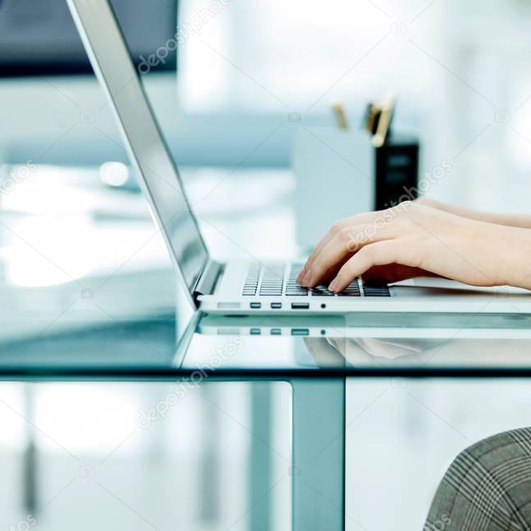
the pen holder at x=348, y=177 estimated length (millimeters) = 109
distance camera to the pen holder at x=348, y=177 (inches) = 44
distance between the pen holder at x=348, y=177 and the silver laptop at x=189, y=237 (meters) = 0.20
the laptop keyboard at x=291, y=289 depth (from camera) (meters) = 0.90
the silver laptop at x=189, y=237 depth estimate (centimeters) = 96
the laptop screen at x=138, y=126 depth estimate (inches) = 37
